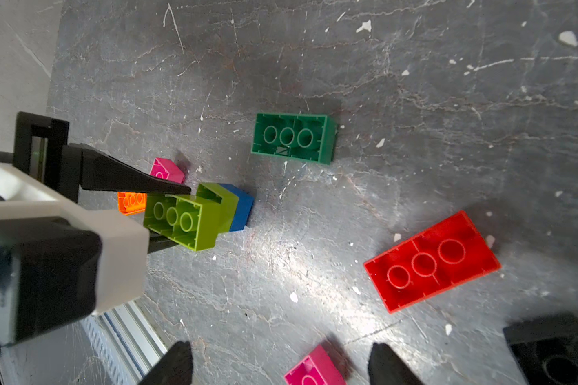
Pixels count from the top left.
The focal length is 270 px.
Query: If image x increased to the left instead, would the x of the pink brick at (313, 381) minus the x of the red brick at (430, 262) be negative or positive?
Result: positive
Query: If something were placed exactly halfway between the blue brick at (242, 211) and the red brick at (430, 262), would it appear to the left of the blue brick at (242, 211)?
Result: no
